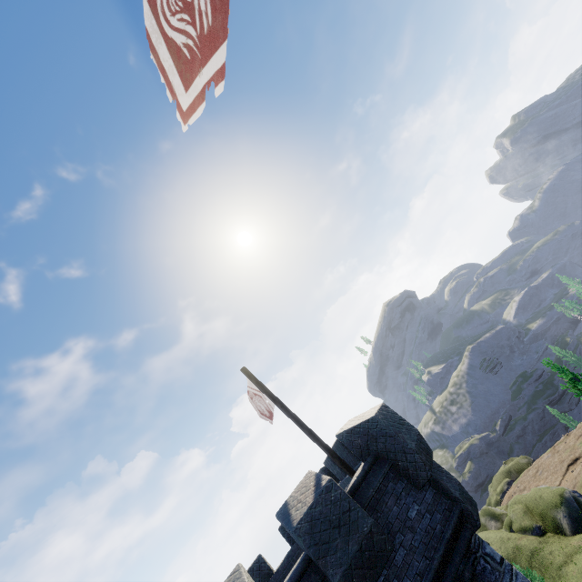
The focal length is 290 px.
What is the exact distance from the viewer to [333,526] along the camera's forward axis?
621 cm

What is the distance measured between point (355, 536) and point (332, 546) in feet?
1.72

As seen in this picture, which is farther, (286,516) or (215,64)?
(286,516)

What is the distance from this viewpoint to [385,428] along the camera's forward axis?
7.57m

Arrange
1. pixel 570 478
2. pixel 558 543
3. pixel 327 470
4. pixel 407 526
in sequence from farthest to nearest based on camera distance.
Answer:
pixel 570 478 → pixel 558 543 → pixel 327 470 → pixel 407 526

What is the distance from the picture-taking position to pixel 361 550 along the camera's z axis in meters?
6.00

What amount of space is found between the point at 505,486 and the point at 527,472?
20.9 feet

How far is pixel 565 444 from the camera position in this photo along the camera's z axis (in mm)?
51469

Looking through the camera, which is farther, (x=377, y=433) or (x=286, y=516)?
(x=377, y=433)

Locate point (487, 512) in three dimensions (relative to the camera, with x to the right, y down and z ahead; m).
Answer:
(28.78, 32.36, 42.53)

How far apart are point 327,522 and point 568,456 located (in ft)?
216

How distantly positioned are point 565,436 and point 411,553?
229 feet

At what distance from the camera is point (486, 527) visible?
41.8 meters

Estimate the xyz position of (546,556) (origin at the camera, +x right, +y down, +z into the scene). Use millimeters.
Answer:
(26239, 27265, 29828)

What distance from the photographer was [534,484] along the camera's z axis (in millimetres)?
51094

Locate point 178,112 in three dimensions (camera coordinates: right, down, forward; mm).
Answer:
(-1297, -2064, 3361)

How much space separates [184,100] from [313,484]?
8051 millimetres

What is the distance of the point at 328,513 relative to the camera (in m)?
6.35

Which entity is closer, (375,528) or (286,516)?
(375,528)

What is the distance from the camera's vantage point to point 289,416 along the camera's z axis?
9.25 meters

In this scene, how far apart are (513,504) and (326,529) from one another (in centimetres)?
4829

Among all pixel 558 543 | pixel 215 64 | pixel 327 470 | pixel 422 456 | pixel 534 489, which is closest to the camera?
pixel 215 64
